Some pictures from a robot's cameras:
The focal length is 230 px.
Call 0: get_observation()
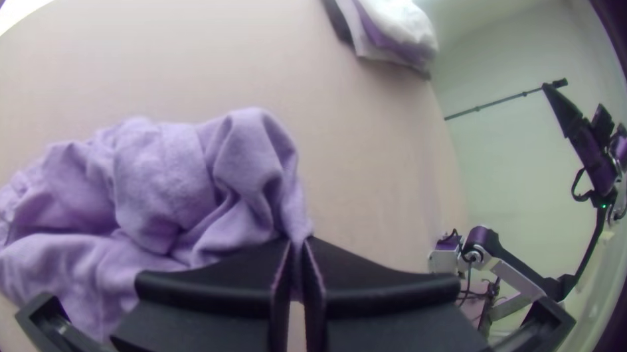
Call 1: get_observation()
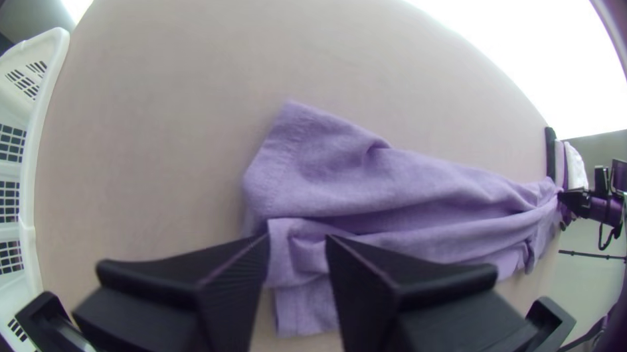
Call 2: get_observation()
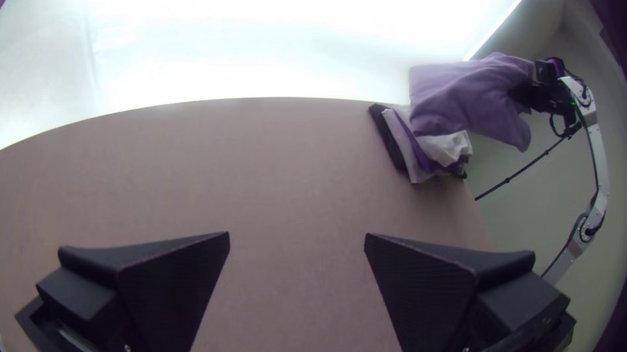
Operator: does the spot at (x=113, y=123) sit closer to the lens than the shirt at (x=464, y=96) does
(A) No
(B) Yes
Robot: (B) Yes
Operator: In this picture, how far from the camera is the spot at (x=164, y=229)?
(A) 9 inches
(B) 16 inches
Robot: (A) 9 inches
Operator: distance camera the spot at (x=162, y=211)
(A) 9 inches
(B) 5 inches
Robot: (A) 9 inches
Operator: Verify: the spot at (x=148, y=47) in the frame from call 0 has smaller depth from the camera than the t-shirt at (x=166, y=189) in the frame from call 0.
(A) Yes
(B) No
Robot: (B) No
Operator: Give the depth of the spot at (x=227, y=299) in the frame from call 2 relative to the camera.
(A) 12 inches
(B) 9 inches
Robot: (B) 9 inches
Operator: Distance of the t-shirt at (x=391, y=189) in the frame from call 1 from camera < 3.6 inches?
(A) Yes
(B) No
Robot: (B) No
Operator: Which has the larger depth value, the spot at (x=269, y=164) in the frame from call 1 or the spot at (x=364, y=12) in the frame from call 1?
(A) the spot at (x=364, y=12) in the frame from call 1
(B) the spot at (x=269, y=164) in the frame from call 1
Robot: (A) the spot at (x=364, y=12) in the frame from call 1
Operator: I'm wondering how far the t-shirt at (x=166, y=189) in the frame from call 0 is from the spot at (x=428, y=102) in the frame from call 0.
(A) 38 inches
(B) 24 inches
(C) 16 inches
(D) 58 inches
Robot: (B) 24 inches
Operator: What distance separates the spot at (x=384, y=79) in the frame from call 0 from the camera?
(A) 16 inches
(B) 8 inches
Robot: (A) 16 inches
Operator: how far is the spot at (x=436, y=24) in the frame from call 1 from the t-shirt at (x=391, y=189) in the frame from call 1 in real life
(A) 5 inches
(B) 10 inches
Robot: (B) 10 inches
